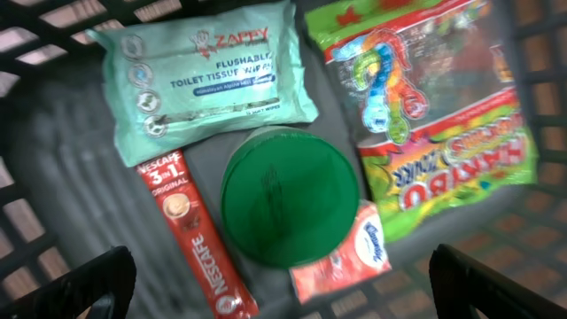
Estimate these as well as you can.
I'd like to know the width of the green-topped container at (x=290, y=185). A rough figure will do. 64 mm
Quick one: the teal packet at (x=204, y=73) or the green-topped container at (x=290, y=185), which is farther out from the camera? the teal packet
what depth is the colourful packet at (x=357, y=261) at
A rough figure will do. 201 mm
